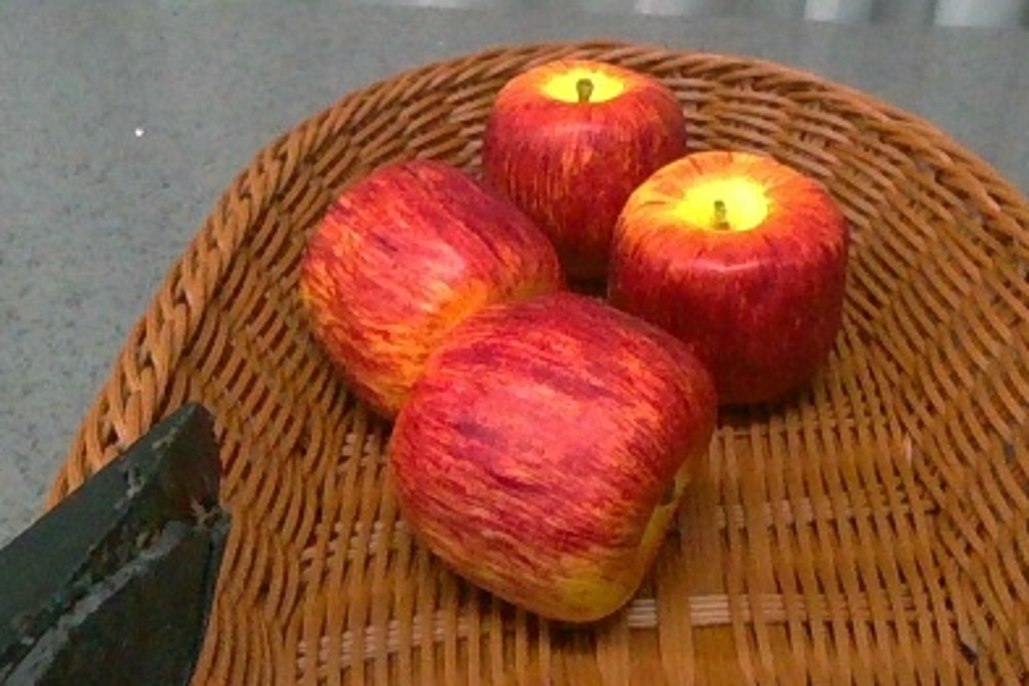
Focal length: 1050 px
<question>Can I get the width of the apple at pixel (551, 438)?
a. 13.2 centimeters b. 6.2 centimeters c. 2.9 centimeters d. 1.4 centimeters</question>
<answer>b</answer>
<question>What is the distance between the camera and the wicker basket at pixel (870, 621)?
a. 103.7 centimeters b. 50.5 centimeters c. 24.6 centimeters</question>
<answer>c</answer>
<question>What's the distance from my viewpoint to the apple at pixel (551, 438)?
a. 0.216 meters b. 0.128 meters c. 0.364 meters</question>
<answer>a</answer>
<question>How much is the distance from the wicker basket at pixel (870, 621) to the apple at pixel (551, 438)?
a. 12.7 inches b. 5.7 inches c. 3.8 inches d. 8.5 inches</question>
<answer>c</answer>
